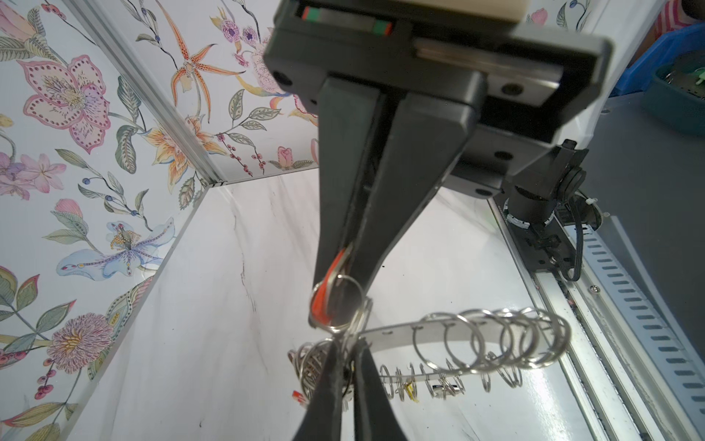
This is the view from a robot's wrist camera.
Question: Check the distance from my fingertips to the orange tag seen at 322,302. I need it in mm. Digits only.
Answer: 28

